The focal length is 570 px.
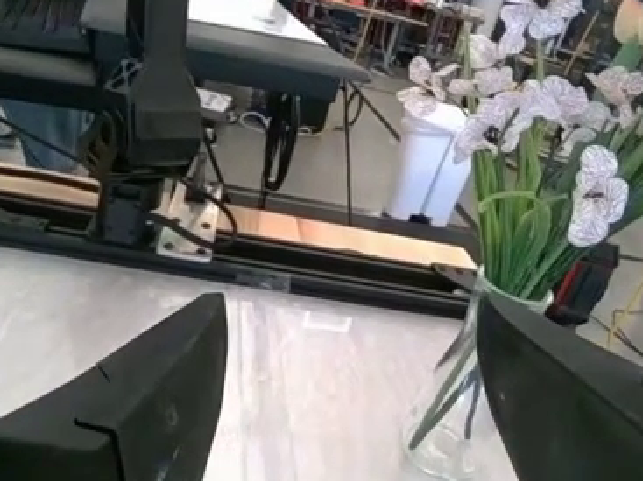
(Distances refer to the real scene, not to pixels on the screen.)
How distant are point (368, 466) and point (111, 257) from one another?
0.282m

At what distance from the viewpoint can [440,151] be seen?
281.4 cm

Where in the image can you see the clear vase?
(451,406)

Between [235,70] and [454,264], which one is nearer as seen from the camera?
[454,264]

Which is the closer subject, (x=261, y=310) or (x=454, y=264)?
(x=261, y=310)

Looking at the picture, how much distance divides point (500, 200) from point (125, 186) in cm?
32.0

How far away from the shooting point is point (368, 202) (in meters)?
2.947

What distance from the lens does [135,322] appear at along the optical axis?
44.0 centimetres

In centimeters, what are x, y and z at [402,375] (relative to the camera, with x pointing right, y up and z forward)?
(6.6, -11.1, 47.3)

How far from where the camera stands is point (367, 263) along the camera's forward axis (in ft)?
1.939

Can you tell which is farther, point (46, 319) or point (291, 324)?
point (291, 324)

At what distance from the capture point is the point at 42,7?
953 millimetres

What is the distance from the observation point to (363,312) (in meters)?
0.542

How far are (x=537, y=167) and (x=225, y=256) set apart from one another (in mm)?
330

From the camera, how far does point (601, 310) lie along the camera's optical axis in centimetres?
263.7

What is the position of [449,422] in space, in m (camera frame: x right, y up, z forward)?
(0.083, -0.118, 0.372)

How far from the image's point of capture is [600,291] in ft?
7.594

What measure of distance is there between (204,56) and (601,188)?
66.9 cm
